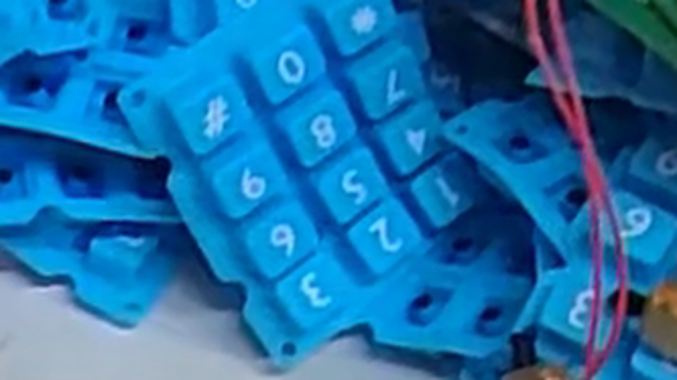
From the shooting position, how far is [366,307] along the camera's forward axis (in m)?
0.288

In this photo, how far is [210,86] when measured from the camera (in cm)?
26.3

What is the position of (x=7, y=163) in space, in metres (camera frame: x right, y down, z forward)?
(-0.059, -0.005, 0.289)

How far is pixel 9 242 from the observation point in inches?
11.78

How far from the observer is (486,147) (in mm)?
280

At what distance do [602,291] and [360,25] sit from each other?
0.199ft

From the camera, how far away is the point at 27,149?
287mm

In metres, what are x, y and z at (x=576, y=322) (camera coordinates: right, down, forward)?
(0.036, 0.020, 0.250)

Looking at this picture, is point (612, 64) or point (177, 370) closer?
point (612, 64)

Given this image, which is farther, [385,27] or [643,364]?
[385,27]

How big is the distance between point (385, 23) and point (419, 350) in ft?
0.193

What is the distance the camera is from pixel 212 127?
0.264m

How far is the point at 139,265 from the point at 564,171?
0.262 ft

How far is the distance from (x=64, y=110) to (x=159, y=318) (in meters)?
0.045

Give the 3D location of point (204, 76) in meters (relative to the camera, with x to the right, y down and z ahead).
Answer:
(-0.022, -0.018, 0.264)

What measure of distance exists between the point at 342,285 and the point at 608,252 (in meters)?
0.054

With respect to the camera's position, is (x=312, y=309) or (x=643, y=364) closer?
(x=643, y=364)

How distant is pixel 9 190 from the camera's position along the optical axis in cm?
28.8

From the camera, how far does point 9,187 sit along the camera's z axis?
288 mm

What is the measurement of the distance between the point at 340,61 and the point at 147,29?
0.117 ft

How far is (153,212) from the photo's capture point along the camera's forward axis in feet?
0.952
